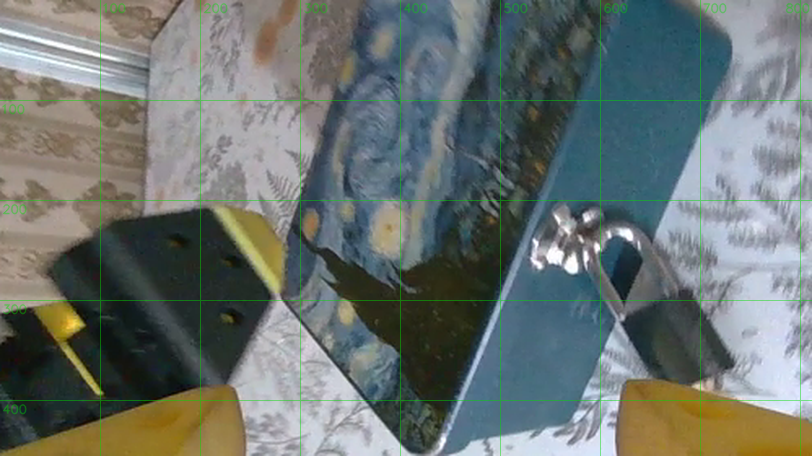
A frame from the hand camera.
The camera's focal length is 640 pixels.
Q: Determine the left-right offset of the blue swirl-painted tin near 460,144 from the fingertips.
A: Probably 1.2 cm right.
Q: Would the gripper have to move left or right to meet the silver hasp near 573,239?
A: I'd say right.
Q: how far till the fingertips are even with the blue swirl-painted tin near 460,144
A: It's 13.1 cm.
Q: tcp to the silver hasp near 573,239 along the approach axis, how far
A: About 10.4 cm along the axis.
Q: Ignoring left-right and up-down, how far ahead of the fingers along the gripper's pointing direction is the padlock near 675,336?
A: Close to 9.6 cm.
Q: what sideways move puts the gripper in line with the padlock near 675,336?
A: Around 8.3 cm right.
